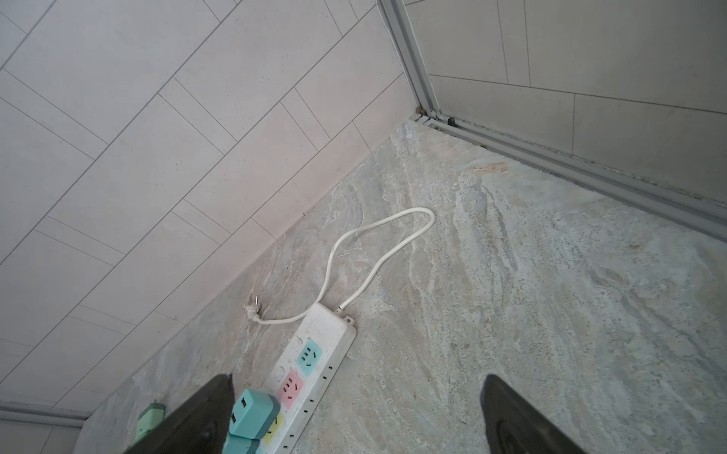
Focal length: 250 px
Question: Along the approach axis only, how far from the fingertips to the teal plug at (256, 409) (inches)?
Answer: 4.9 inches

Question: Side offset from my fingertips to the power strip at (306, 366) (inches)?
Answer: left: 2.5 inches

Question: How far forward along the tool axis does the power strip at (306, 366) sit relative to the gripper's fingertips (inches)?
Answer: 7.0 inches

Question: What's the horizontal offset of the teal plug at (256, 409) from the tool tip in this view (inches)?
Answer: left: 4.6 inches

Question: What vertical correction in the tool frame aligns the tool tip with the teal plug at (256, 409) (inches)?
Answer: down: 8.5 inches

